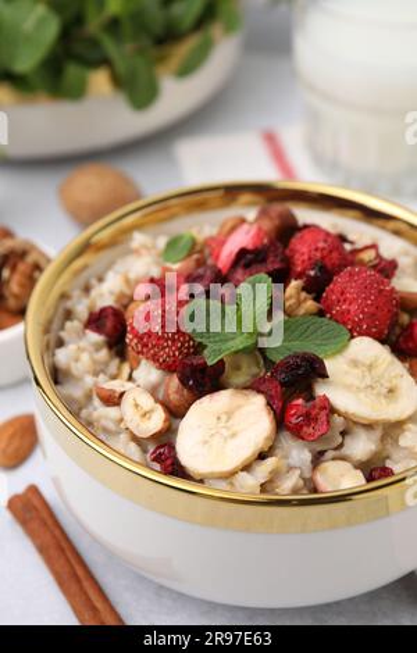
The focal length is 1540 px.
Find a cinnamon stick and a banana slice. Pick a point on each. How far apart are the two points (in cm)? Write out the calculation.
Cinnamon stick: pixel (63, 559), depth ≈ 47.3 cm
Banana slice: pixel (224, 434), depth ≈ 43.5 cm
Offset in the image plane ≈ 6.4 cm
Depth offset = 47.3 - 43.5 = 3.8 cm
Straight-line distance = √(offset in the image plane² + depth offset²) = √(6.4² + 3.8²) = 7.4 cm
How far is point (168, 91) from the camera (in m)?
0.649
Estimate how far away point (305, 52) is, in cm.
64.1
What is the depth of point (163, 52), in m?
0.636
